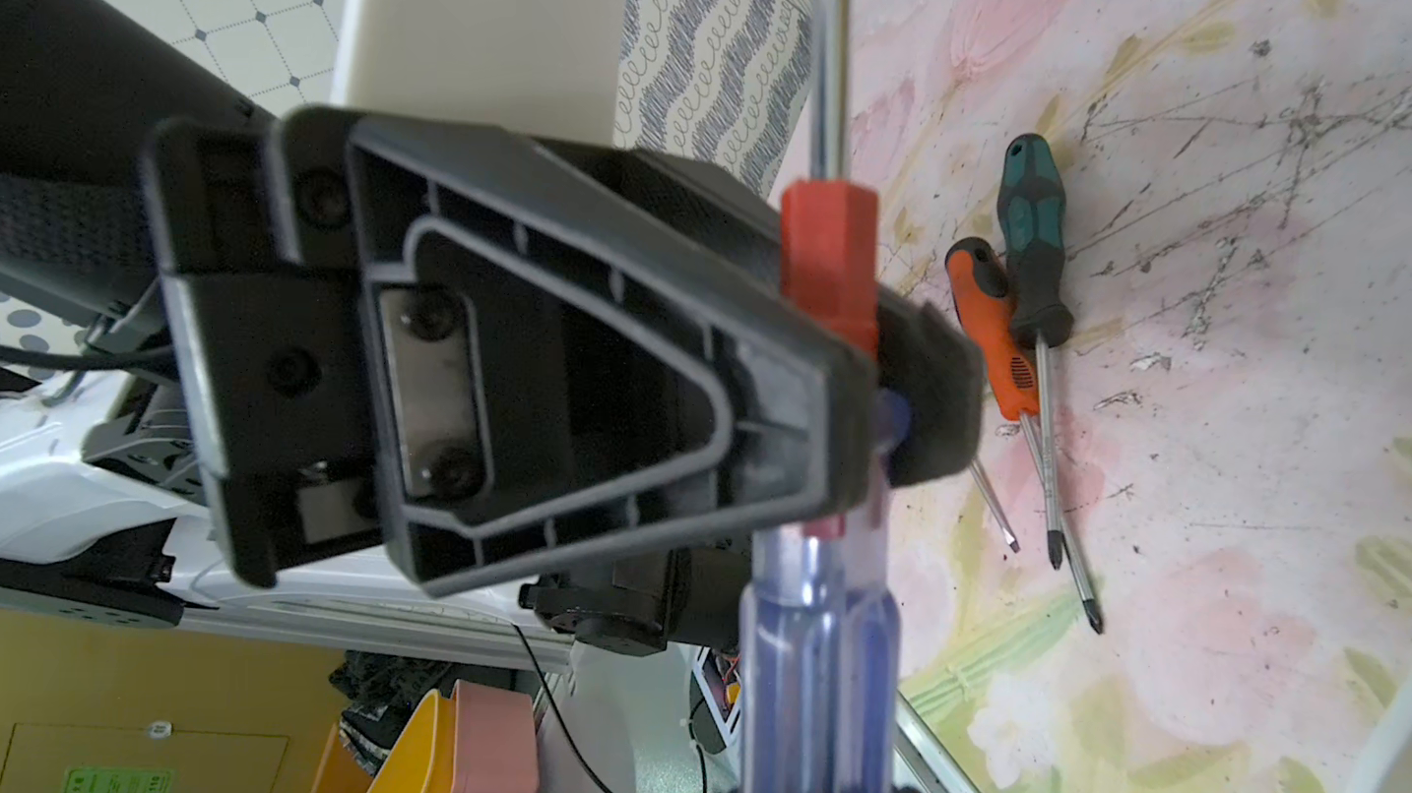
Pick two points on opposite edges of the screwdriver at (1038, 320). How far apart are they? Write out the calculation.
Real size: about 20.3 cm
Opposite edges: (1026, 134), (1056, 567)
Size in the image = sqrt((1056 - 1026)^2 + (567 - 134)^2) = 434 px
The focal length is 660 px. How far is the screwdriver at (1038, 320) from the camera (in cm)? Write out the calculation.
Depth = focal length * real size / size in the image = 660 * 20.3 / 434 = 30.9 cm
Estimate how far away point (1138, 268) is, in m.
0.299
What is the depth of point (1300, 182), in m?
0.252
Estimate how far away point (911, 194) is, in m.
0.456
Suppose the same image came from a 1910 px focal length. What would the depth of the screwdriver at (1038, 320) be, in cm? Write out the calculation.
Depth = focal length * real size / size in the image = 1910 * 20.3 / 434 = 89.3 cm
